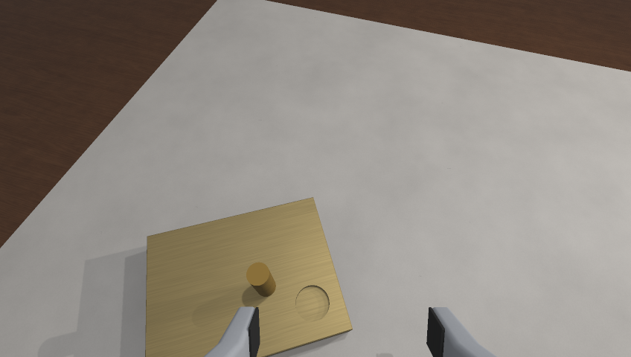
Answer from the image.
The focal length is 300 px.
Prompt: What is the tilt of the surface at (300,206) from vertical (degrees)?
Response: 90 degrees

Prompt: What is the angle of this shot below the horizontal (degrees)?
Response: 60 degrees

